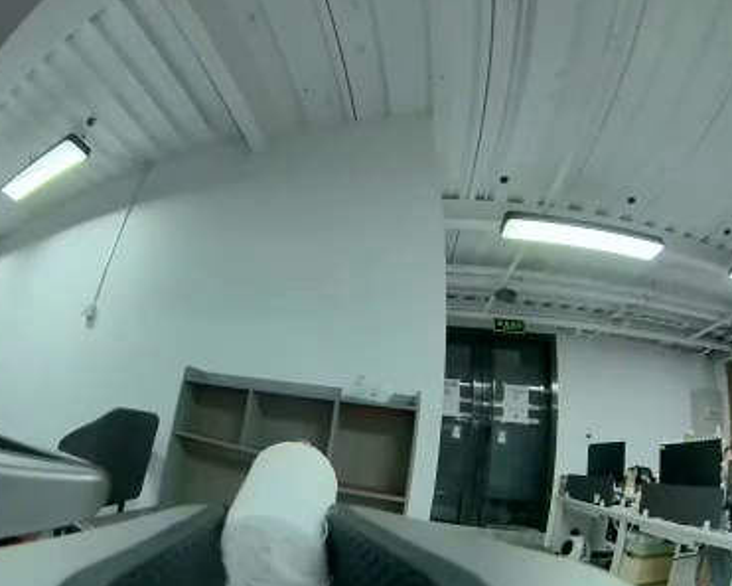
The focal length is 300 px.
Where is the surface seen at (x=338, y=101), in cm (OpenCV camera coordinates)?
(-10.5, -108.2, 162.2)

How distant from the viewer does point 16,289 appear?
4.753 feet

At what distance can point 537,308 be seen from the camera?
3.303m

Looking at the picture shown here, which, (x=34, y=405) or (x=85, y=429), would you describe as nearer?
(x=85, y=429)

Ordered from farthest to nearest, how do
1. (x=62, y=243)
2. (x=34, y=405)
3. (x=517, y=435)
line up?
(x=517, y=435), (x=62, y=243), (x=34, y=405)

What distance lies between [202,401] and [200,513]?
1.088 meters

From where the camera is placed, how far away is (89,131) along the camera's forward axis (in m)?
1.503

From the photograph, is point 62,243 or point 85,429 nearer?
point 85,429

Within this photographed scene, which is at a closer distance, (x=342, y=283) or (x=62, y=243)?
(x=342, y=283)

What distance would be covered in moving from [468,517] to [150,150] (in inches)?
176.83

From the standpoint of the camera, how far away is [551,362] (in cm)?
339.1

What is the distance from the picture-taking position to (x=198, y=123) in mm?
1677

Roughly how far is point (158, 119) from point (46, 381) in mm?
1826

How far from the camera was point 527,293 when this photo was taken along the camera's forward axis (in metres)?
3.163

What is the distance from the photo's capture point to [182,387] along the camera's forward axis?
91.5 cm

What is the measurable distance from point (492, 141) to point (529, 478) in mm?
3218

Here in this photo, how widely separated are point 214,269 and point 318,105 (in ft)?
3.710

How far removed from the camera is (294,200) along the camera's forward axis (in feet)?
4.443

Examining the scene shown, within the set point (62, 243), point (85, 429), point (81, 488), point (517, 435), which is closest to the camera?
point (81, 488)

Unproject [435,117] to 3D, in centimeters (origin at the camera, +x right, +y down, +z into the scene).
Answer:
(42.4, -100.9, 171.1)

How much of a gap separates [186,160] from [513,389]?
3803mm

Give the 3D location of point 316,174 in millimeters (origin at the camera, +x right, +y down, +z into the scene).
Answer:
(-214, -571, 1420)

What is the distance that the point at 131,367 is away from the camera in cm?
103.3
